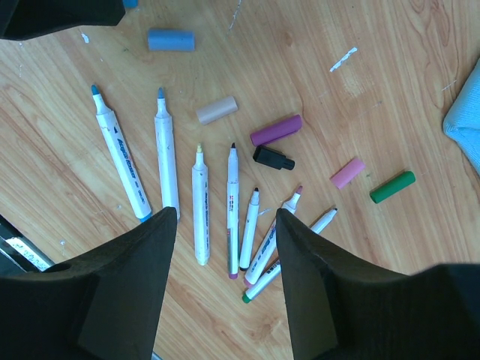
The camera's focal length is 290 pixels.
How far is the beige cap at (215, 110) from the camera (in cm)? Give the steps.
Real size ≈ 3.0 cm
Edge pixels: (199, 118), (236, 102)
Size in the image = √((236 - 199)² + (118 - 102)²) = 40 px
Depth = focal length · real size / size in the image = 290 · 3.0 / 40 = 21.8 cm
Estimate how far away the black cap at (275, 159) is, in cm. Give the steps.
Real size ≈ 3.5 cm
Edge pixels: (255, 152), (293, 166)
Size in the image = √((293 - 255)² + (166 - 152)²) = 40 px
Depth = focal length · real size / size in the image = 290 · 3.5 / 40 = 25.4 cm
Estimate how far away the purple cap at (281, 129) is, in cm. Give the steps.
Real size ≈ 4.2 cm
Edge pixels: (252, 142), (301, 121)
Size in the image = √((301 - 252)² + (142 - 121)²) = 53 px
Depth = focal length · real size / size in the image = 290 · 4.2 / 53 = 23.0 cm
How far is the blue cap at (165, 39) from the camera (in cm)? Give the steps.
Real size ≈ 3.0 cm
Edge pixels: (147, 39), (194, 40)
Size in the image = √((194 - 147)² + (40 - 39)²) = 47 px
Depth = focal length · real size / size in the image = 290 · 3.0 / 47 = 18.5 cm
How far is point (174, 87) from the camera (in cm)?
21.4
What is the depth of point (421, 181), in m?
0.283
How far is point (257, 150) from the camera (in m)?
0.236
